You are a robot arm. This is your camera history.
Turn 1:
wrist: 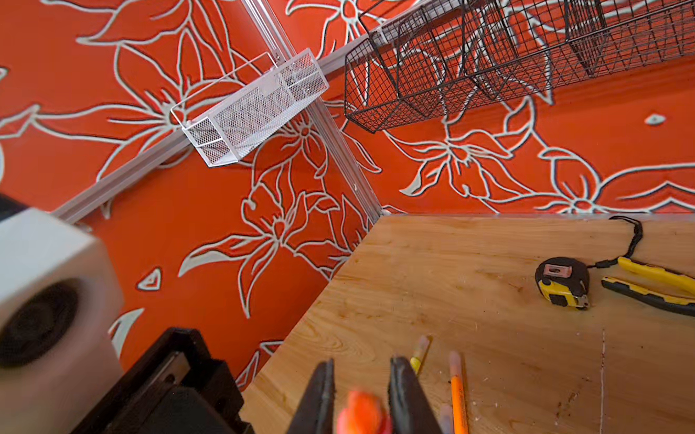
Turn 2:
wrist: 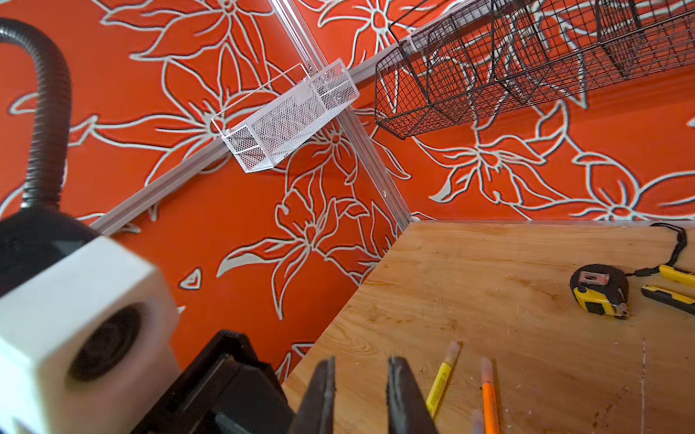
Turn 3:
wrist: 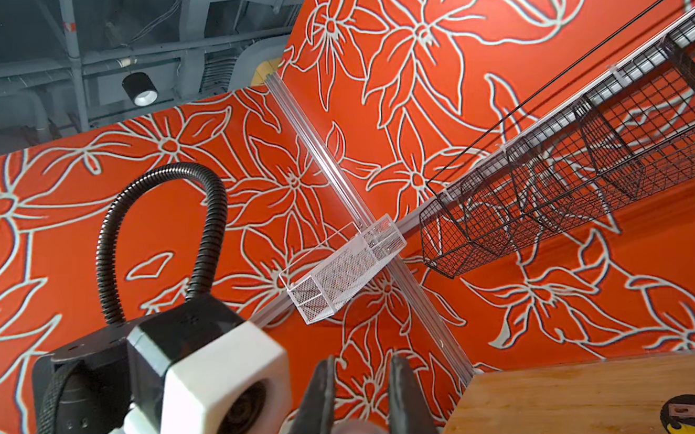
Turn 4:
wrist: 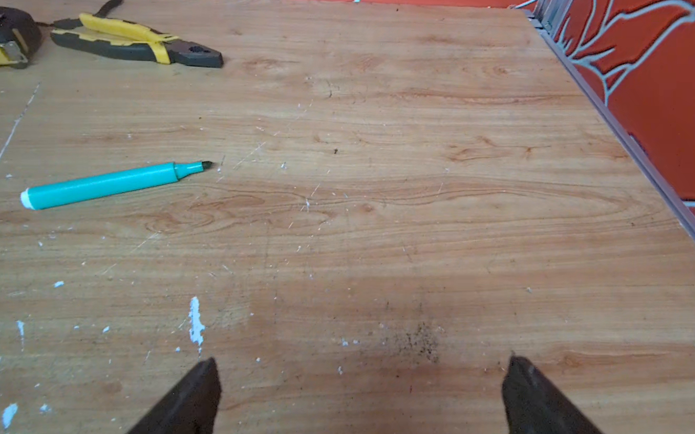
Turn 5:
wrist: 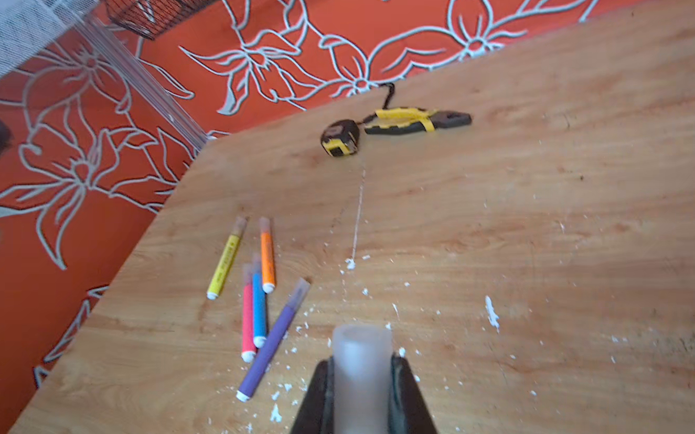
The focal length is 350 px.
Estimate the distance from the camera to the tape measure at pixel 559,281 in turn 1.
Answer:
Measured from the camera, the tape measure at pixel 559,281 in turn 1 is 47.2 cm away.
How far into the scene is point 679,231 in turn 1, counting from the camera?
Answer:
The z-distance from the camera to point 679,231 in turn 1 is 46.1 cm.
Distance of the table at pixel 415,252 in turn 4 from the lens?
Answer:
The camera sees the table at pixel 415,252 in turn 4 at a depth of 25.8 cm.
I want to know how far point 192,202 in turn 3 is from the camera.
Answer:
From the look of it, point 192,202 in turn 3 is 80.3 cm from the camera.
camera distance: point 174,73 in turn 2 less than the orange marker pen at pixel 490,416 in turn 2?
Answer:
no
